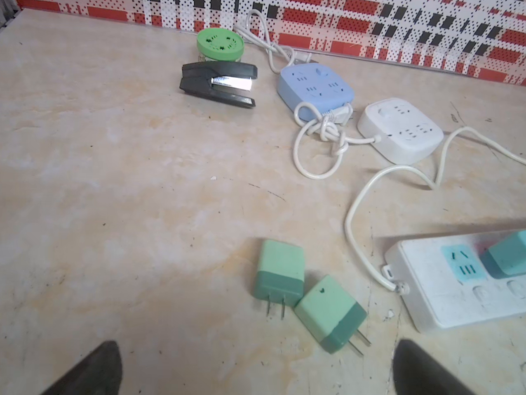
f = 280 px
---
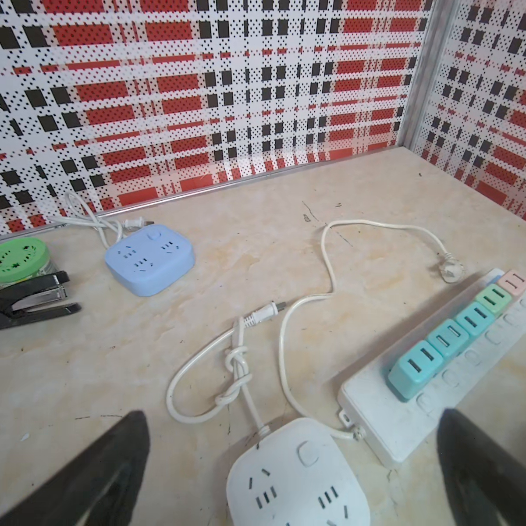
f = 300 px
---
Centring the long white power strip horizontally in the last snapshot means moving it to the left.
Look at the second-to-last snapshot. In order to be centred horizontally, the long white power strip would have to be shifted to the left.
